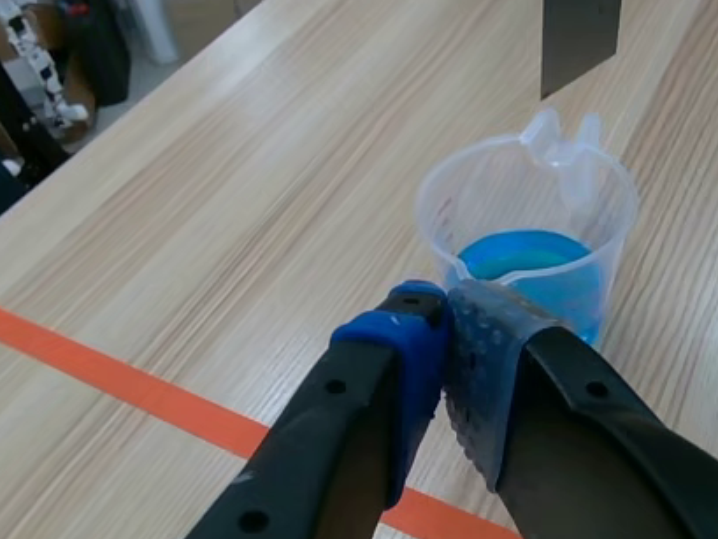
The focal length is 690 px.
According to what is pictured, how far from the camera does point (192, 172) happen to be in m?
0.514

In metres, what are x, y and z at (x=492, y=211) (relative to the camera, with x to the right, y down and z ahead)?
(0.066, -0.028, 0.343)

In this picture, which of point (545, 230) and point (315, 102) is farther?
point (315, 102)

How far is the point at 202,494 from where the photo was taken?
1.044ft

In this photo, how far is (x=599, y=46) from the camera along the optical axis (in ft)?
0.904

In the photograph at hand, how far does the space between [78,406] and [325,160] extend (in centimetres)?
23.3

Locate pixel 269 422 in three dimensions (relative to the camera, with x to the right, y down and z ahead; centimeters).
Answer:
(-4.4, 7.6, 34.1)

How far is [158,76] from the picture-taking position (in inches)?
93.50

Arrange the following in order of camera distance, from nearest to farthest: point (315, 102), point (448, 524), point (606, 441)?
point (606, 441) < point (448, 524) < point (315, 102)

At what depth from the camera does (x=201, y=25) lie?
7.393 feet

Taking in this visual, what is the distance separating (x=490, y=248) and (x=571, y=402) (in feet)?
0.891

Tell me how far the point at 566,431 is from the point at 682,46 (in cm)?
52.5

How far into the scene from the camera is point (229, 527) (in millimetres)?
60

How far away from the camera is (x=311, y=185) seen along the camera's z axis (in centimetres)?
47.8

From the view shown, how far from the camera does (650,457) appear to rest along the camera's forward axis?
0.067 meters

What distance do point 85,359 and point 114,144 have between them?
0.228 meters

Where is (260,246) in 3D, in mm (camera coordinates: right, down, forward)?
(-62, -14, 440)

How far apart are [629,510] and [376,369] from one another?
3.3 cm

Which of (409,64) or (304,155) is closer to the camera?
(304,155)

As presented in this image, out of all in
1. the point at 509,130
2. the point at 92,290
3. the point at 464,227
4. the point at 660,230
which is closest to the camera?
the point at 464,227

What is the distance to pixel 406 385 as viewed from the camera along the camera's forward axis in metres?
0.092

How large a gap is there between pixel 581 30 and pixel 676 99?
9.88 inches

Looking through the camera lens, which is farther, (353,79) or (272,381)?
(353,79)
